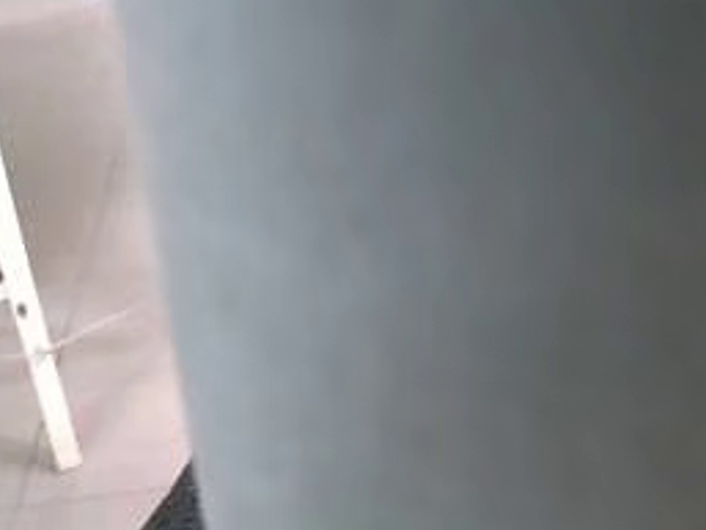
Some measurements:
- Tell me the distance from the camera to point [372, 341].
- That's 0.055 meters.
- Tell me how far into the scene point [347, 97] sits, measured from the camera.
- Somewhere near 0.050 meters.
- What's the spatial distance between point [212, 160] and point [347, 97]?
- It's about 0.010 meters.
- Estimate how far from the lens point [295, 468] is.
- Depth: 0.061 meters.
- From this vantage point, how far off is point [484, 229]?
- It's 0.050 meters away.
- Checking: how far is point [451, 116] from my camera right now?
- I'd say 0.048 meters.
- What distance is point [652, 322] from the camera at?
- It's 0.049 meters away.
- how far away is point [372, 341] from point [652, 322]
- Approximately 0.014 meters.
